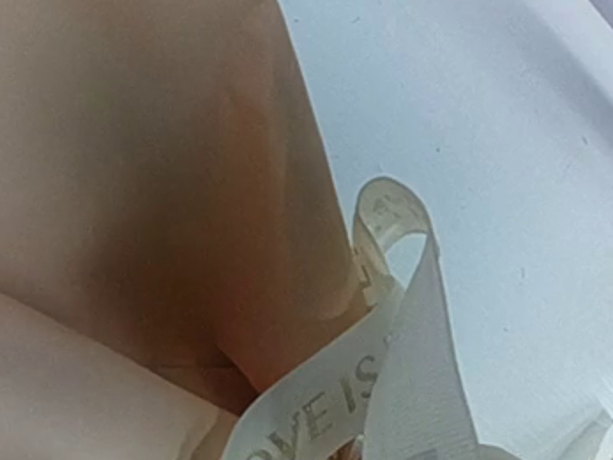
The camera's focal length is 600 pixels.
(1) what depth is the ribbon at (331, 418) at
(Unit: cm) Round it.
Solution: 11 centimetres
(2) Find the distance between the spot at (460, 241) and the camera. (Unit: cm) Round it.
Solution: 27 centimetres
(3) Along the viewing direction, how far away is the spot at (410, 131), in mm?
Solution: 281 millimetres
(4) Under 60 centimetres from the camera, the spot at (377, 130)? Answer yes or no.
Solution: yes
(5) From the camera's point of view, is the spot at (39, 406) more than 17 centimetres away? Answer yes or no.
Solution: no
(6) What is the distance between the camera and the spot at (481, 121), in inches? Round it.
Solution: 12 inches
